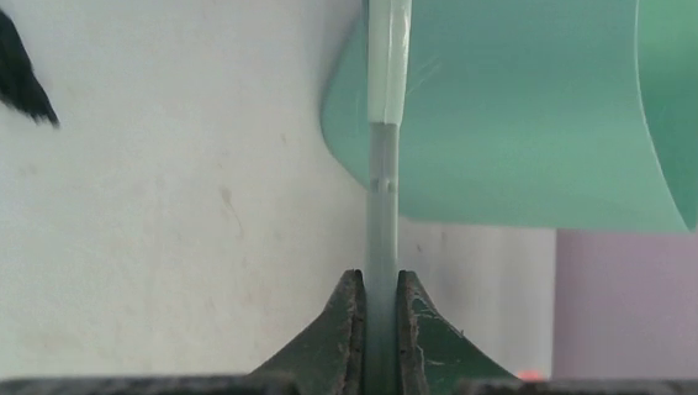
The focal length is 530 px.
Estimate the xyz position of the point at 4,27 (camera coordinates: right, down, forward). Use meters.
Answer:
(-0.172, -0.085, 0.283)

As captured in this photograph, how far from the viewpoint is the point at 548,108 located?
30.8 cm

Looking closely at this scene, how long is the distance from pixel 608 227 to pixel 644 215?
0.039m

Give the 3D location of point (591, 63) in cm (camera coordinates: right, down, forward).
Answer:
(13.6, -7.5, 28.9)

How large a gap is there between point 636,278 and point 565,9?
59.8 centimetres

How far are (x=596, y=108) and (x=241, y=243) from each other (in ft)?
0.834

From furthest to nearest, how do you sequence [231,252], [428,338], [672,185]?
[672,185], [231,252], [428,338]

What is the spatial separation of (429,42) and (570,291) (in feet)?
1.957

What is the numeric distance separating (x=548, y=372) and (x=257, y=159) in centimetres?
59.6

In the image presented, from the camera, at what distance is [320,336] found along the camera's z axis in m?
0.095

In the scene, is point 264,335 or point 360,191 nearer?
point 264,335

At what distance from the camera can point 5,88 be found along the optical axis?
0.286 meters

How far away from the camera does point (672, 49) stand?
44.8 centimetres

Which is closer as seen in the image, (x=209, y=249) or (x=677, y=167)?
(x=209, y=249)

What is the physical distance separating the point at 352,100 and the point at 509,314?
1.330ft

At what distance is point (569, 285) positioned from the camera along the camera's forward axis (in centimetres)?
83.2

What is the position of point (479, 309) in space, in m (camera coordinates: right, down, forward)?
(0.159, 0.136, 0.629)

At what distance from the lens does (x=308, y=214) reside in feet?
1.445

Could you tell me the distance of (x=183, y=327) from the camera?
1.170 feet

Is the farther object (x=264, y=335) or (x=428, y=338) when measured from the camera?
(x=264, y=335)

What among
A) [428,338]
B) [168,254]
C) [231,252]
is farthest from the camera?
[231,252]

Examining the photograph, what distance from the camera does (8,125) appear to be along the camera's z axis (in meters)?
0.293

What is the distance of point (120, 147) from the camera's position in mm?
334
